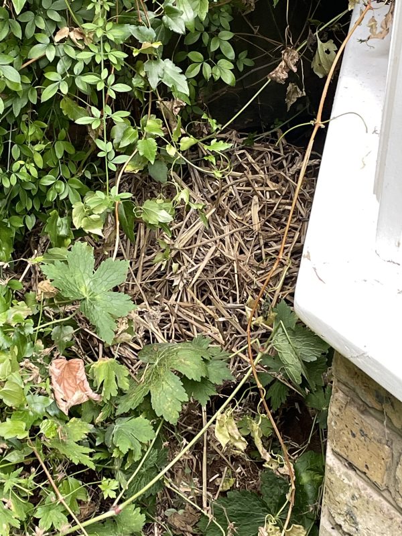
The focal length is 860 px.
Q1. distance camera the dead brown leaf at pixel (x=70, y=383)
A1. 103.9 centimeters

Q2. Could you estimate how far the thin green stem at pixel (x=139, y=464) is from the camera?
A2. 104.9 centimeters

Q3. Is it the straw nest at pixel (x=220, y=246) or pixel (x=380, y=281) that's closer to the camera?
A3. pixel (x=380, y=281)

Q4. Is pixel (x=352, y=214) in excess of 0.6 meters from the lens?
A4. yes

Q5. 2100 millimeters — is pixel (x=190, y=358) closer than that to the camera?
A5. yes

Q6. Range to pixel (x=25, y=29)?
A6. 103.9 centimeters

